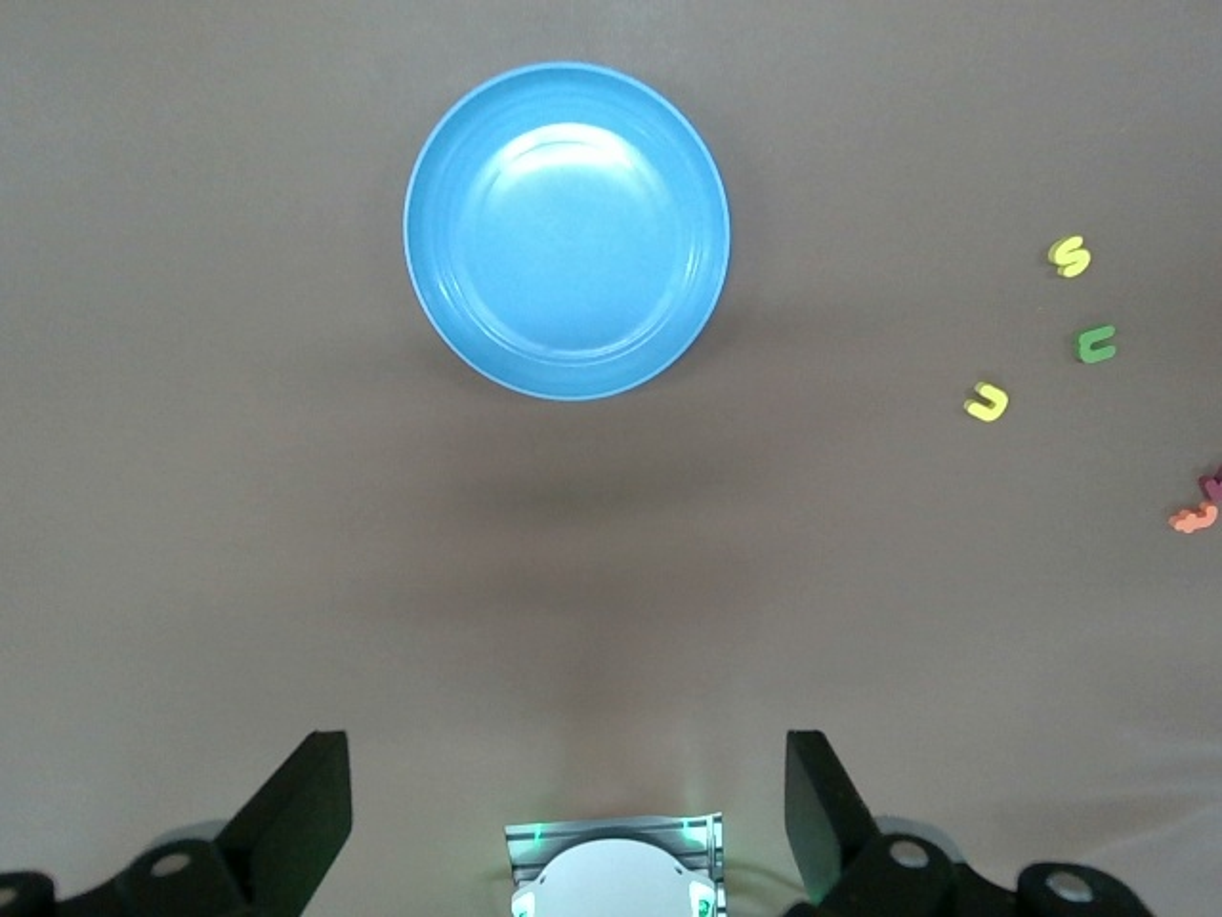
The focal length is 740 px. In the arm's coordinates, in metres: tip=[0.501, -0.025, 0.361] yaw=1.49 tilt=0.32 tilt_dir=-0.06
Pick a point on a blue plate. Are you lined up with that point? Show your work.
Blue plate: pixel (566, 214)
Where the gripper would land: (594, 351)
Gap right in the picture ≈ -0.015 m
Gap up in the picture ≈ 0.085 m
Picture right, in the arm's axes = (cos(yaw), sin(yaw)) = (cos(1.49), sin(1.49)) = (0.081, 0.997)
Picture up, in the arm's axes = (-sin(yaw), cos(yaw)) = (-0.997, 0.081)
Move = gap right · picture right + gap up · picture up = -0.015 · (0.081, 0.997) + 0.085 · (-0.997, 0.081) = (-0.086, -0.008) m
Target = tip + move = (0.501, -0.025) + (-0.086, -0.008) = (0.415, -0.033) m
Length of the move = √((-0.086)² + (-0.008)²) = 0.086 m
Lined up (within 0.02 m)? 0.086 ≥ 0.02, so no
